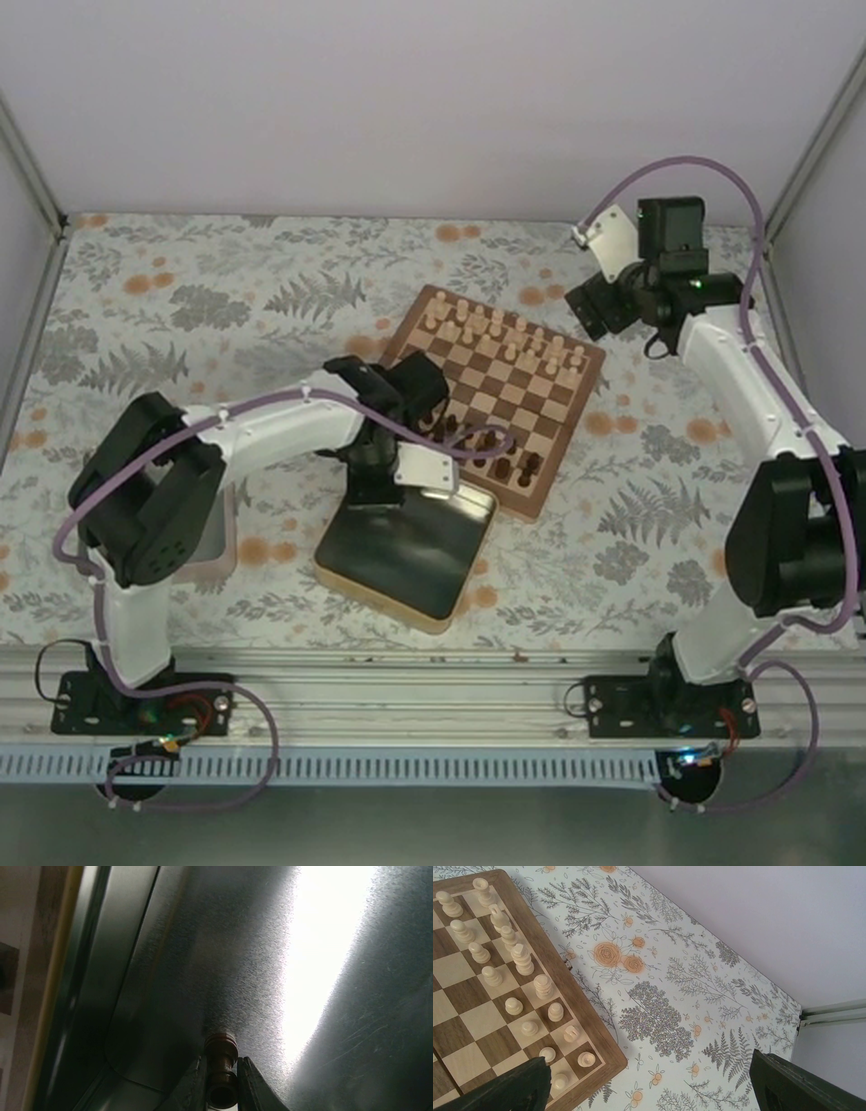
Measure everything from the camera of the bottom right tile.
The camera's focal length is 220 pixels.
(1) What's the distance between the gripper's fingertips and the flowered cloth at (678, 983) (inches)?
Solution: 10.3
